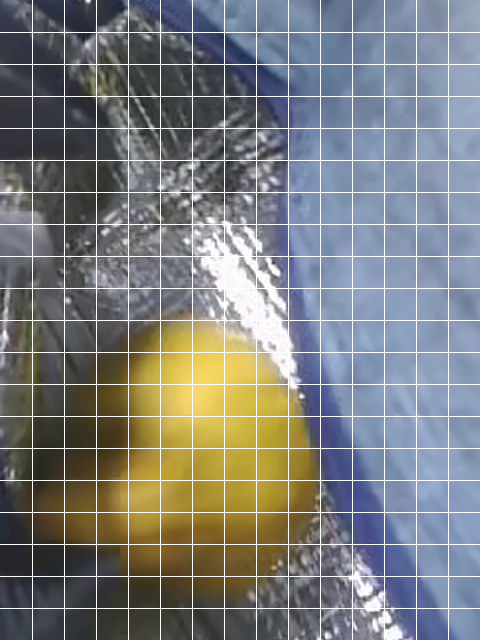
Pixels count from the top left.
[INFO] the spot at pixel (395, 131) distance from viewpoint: 6 in
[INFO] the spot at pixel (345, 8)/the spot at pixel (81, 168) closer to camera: The spot at pixel (345, 8)
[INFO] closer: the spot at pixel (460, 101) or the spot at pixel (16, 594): The spot at pixel (16, 594)
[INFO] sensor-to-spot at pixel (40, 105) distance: 4 in
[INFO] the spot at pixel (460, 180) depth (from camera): 5 in
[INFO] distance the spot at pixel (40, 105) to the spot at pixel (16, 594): 2 in
